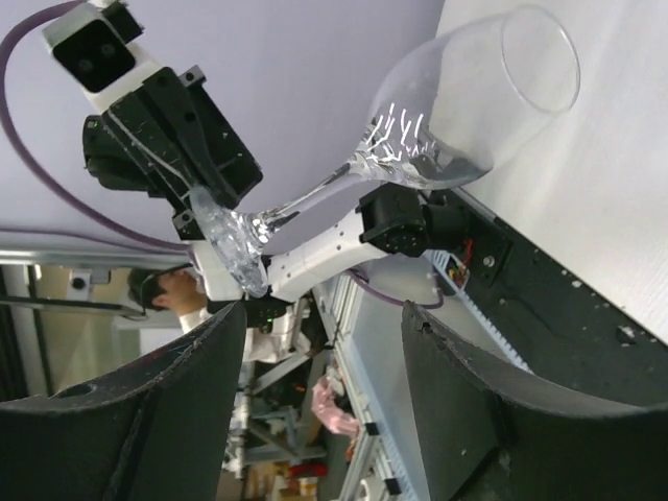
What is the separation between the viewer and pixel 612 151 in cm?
36.7

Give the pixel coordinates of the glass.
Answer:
(459, 115)

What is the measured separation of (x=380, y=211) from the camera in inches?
20.15

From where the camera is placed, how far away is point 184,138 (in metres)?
0.263

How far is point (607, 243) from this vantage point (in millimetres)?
368

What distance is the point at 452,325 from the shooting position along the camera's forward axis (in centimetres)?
59.3

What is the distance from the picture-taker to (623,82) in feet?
1.174

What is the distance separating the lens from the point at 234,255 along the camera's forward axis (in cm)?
21.5

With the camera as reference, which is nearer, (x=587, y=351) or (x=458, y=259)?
(x=587, y=351)

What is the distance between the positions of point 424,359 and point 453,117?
0.135 meters

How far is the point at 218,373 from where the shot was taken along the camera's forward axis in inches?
4.29

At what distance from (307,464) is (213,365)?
4.043 m

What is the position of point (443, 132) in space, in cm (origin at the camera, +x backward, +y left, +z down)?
(-20.2, -5.4, -6.0)

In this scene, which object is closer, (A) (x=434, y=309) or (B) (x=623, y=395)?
(B) (x=623, y=395)

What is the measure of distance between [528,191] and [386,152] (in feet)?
1.048

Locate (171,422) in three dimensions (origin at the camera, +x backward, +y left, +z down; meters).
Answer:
(-0.077, 0.031, 0.032)

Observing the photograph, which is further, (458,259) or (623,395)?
(458,259)

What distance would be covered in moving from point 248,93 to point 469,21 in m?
0.370
